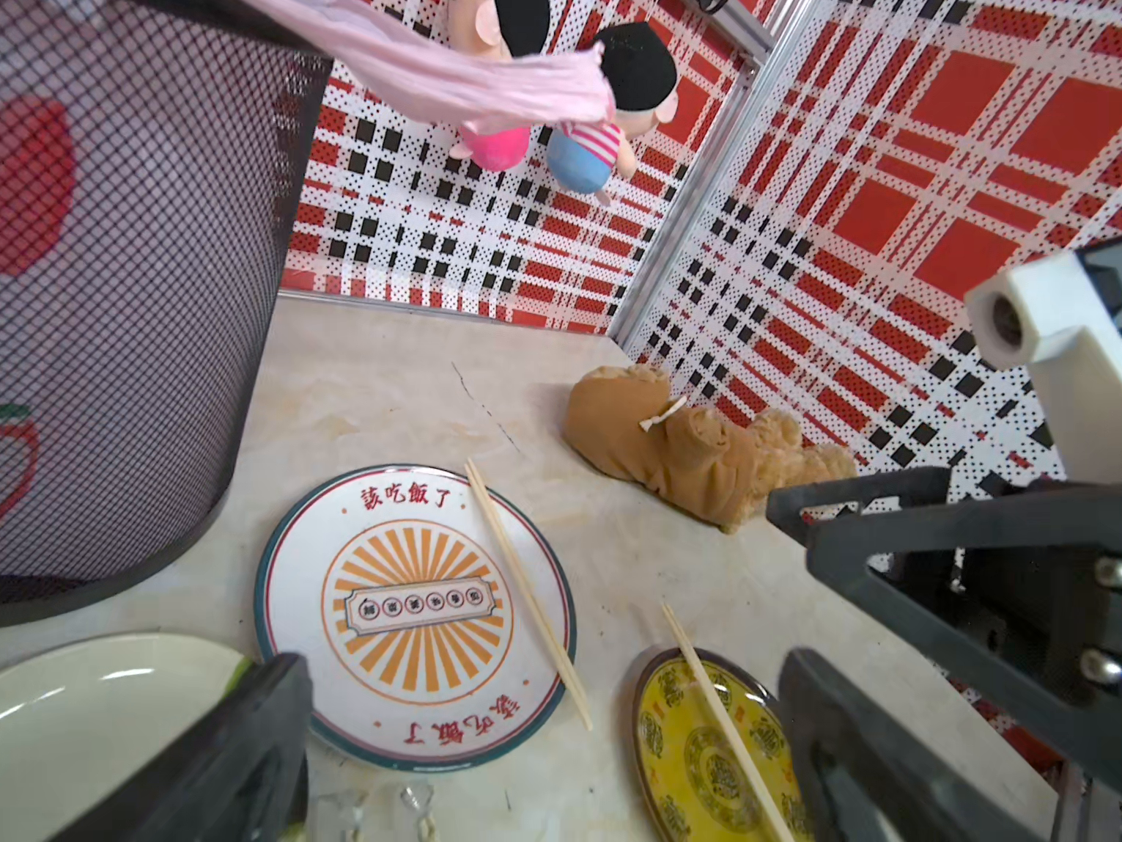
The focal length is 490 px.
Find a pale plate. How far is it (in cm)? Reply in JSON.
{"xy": [385, 577], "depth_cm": 32.5}
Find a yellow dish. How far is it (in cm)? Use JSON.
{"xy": [698, 791], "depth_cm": 30.7}
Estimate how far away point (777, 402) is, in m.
0.737
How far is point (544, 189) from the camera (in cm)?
69.8
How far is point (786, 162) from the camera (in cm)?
72.0
